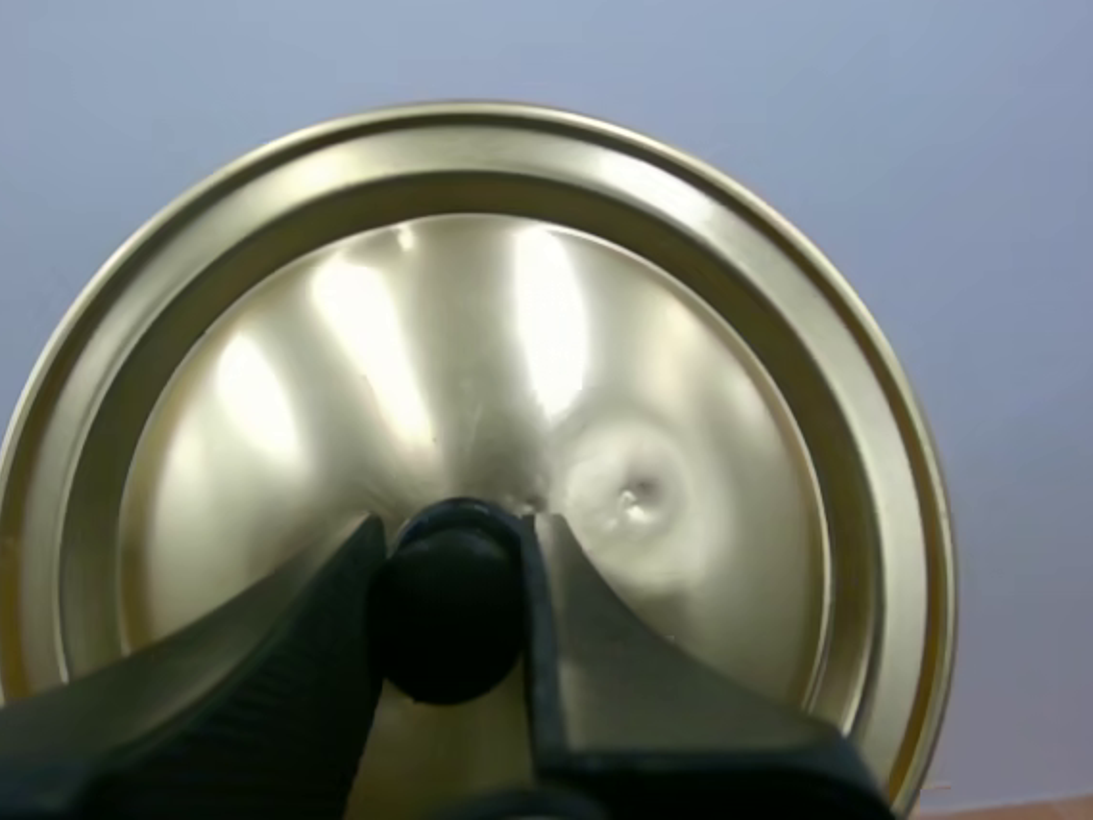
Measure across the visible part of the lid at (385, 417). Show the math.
Actual size ≈ 17.3 cm
Opposite edges: (33, 375), (939, 485)
Apparent size = sqrt((939 - 33)^2 + (485 - 375)^2) = 913 px
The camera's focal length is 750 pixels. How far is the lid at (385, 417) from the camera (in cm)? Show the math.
Depth = focal length * actual size / apparent size = 750 * 17.3 / 913 = 14.2 cm
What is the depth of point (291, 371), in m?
0.153
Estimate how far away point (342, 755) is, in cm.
10.0
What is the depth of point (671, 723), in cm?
5.7
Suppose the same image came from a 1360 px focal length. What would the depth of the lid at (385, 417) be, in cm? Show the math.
Depth = focal length * actual size / apparent size = 1360 * 17.3 / 913 = 25.8 cm
